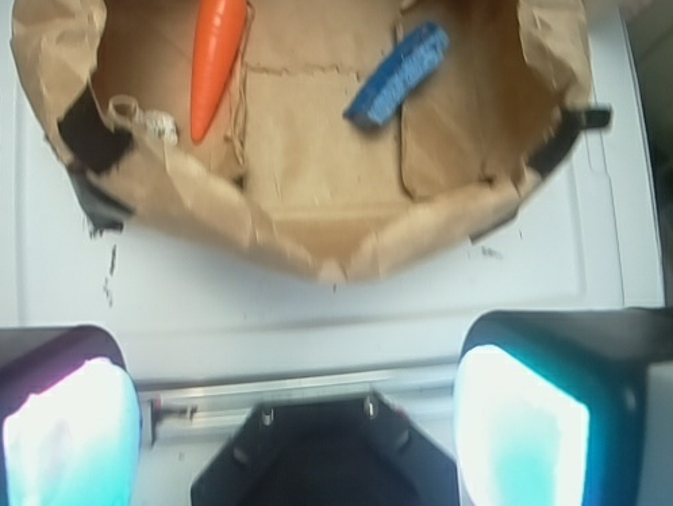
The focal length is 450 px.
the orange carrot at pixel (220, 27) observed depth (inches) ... 10.5
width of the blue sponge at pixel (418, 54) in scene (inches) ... 1.0
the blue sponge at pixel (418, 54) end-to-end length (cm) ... 7.5
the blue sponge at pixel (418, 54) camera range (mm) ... 261
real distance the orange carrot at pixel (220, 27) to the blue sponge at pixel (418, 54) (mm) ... 119
